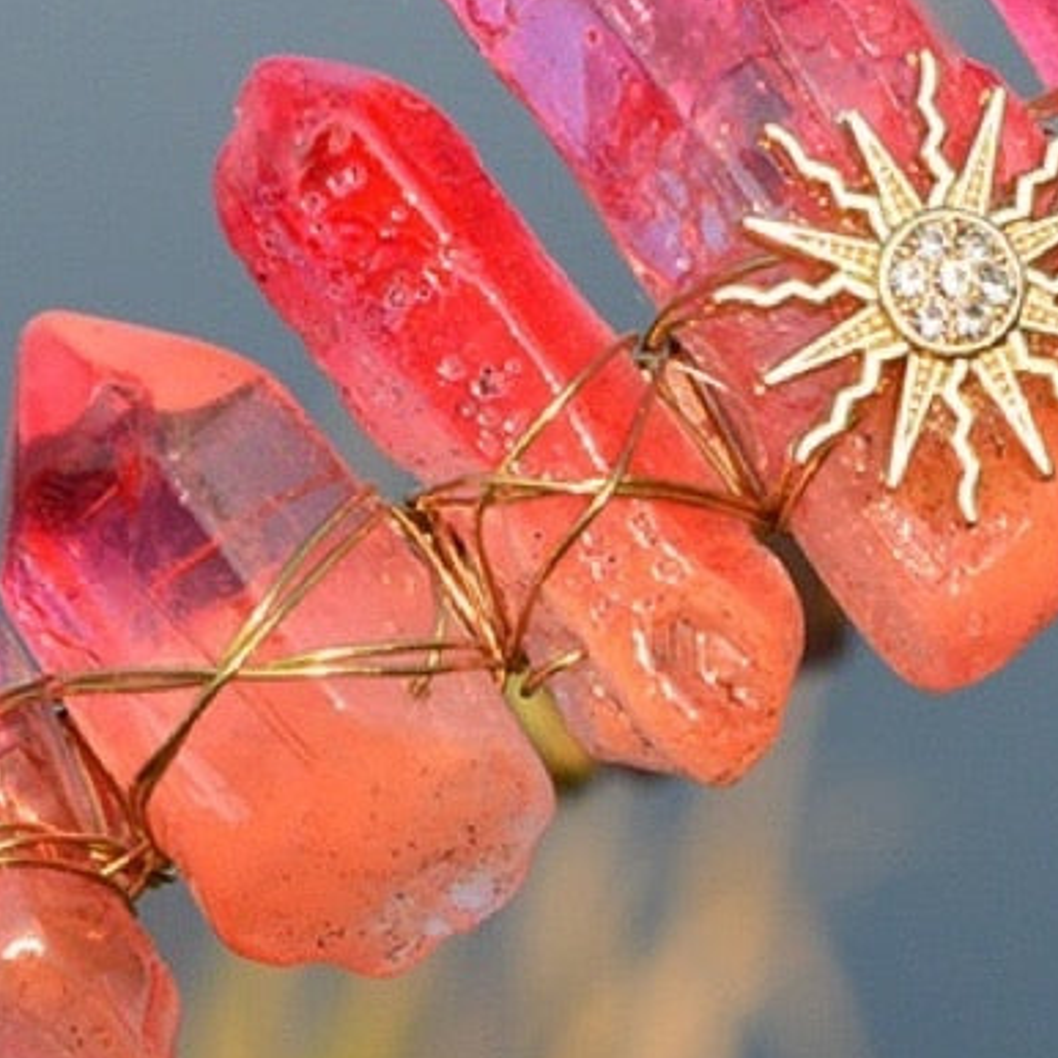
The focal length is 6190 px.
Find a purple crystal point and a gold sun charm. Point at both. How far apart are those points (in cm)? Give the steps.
Purple crystal point: pixel (261, 653), depth ≈ 26.3 cm
Gold sun charm: pixel (949, 286), depth ≈ 27.1 cm
Offset in the image plane ≈ 3.4 cm
Depth offset = 27.1 - 26.3 = 0.8 cm
Total distance = sqrt(offset in the image plane^2 + depth offset^2) = sqrt(3.4^2 + 0.8^2) = 3.5 cm
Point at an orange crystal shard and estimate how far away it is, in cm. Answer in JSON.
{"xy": [705, 160], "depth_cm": 27.4}
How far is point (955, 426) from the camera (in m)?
0.271
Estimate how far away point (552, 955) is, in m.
0.342
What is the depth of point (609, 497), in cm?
26.8
